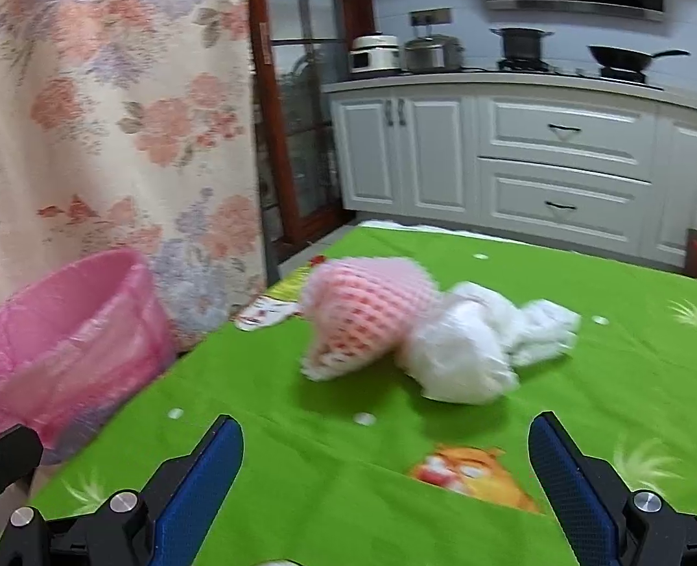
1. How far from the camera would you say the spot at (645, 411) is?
The spot at (645, 411) sits about 19.2 centimeters away.
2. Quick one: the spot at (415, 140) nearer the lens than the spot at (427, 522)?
nope
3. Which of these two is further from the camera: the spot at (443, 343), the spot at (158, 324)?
The spot at (158, 324), I'd say.
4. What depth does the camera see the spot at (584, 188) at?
Roughly 135.2 centimeters.
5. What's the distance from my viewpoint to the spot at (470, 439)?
It's about 21.1 centimeters away.
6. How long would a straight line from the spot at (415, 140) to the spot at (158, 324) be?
I get 161.4 centimeters.
